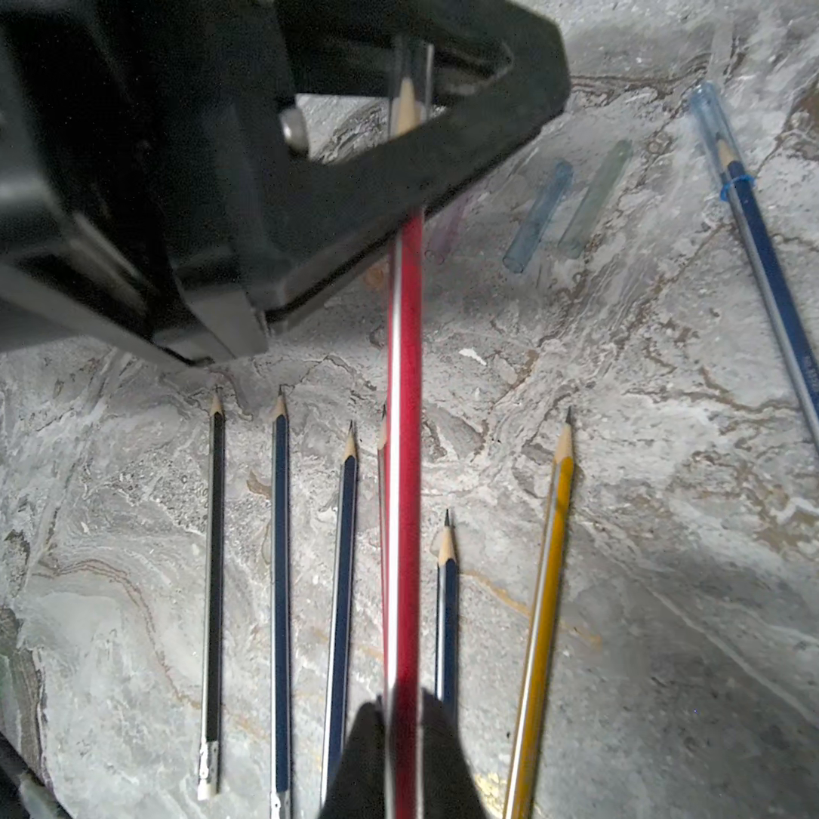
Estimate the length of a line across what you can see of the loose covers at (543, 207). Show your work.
True size ≈ 5.4 cm
Edges: (509, 271), (568, 162)
Size in the image = sqrt((568 - 509)^2 + (271 - 162)^2) = 124 px
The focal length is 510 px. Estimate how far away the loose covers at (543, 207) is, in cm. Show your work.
Depth = focal length * true size / size in the image = 510 * 5.4 / 124 = 22.2 cm
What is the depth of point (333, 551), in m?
0.223
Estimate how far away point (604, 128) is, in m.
0.223
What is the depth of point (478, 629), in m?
0.181
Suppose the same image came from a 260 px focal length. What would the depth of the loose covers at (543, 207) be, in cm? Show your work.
Depth = focal length * true size / size in the image = 260 * 5.4 / 124 = 11.3 cm
